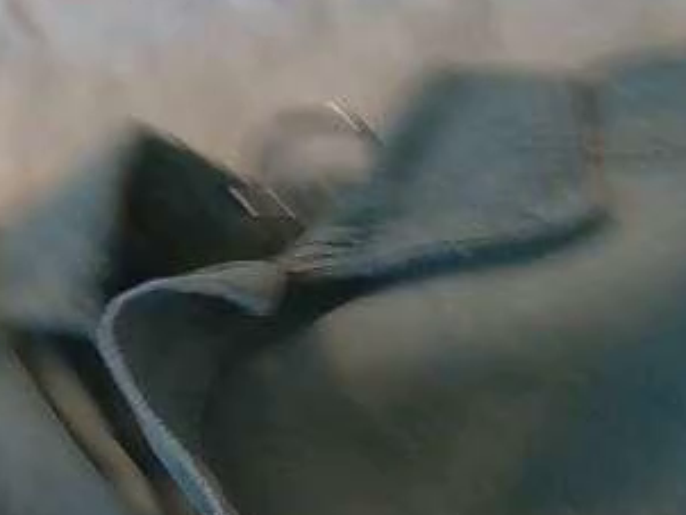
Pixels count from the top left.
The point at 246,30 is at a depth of 21.6 inches.
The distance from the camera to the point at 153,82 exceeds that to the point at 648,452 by 9.4 inches.
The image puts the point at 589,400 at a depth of 11.0 inches.
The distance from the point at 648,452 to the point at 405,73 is 11.0 inches.
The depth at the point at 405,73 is 19.6 inches.
